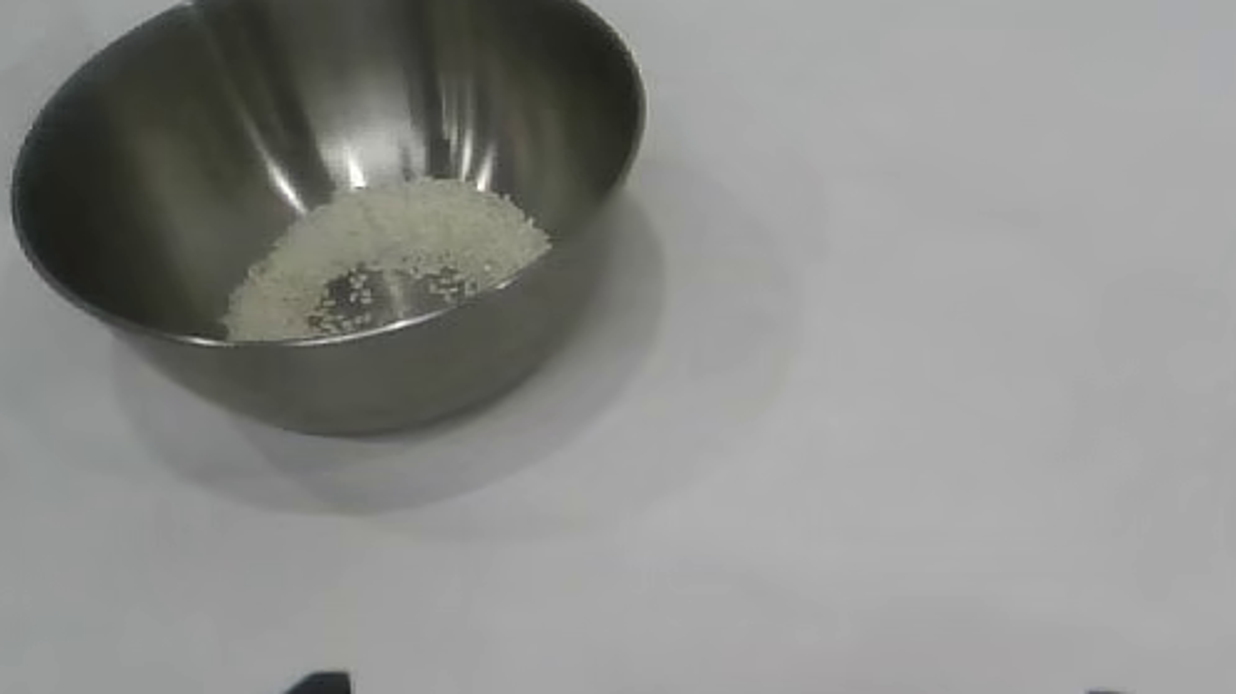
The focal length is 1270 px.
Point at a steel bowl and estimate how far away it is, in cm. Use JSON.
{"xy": [292, 88], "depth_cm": 51.5}
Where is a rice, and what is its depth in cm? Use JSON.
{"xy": [436, 242], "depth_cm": 52.1}
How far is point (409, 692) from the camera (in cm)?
39.6
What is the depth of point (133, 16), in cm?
65.8
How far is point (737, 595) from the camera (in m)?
0.419
